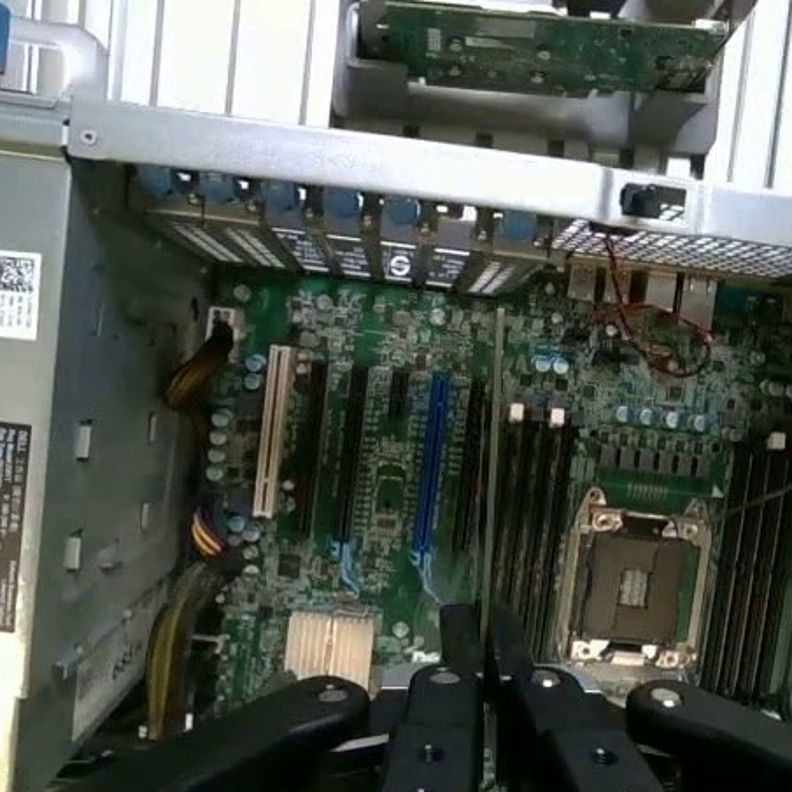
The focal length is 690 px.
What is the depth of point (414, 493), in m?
0.361
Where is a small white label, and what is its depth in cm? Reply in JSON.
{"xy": [111, 666], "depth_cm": 28.7}
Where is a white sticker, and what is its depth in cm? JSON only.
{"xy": [16, 267], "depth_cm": 20.5}
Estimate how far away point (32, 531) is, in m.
0.210
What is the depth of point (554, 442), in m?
0.358
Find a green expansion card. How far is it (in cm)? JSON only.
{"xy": [449, 44], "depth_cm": 31.5}
